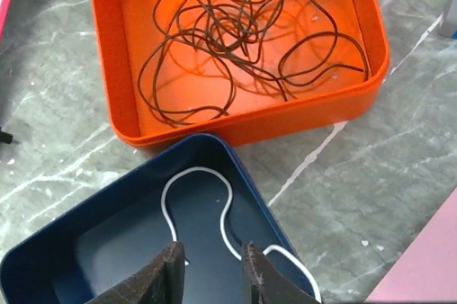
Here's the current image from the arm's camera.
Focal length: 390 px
Looking across the image horizontally, which side of the gripper fingers is the orange tray at (264, 116) on? -> right
If we moved the navy tray at (92, 248) instead of the camera, which way sideways would it need to go to be horizontally centred in the photo? -> right
Can you tell me whether moving the gripper 20 cm forward would leave its fingertips short of the navy tray at (92, 248)? Return a boolean. -> false
In the picture, does the path from the navy tray at (92, 248) to the orange tray at (264, 116) go down or up? -> up
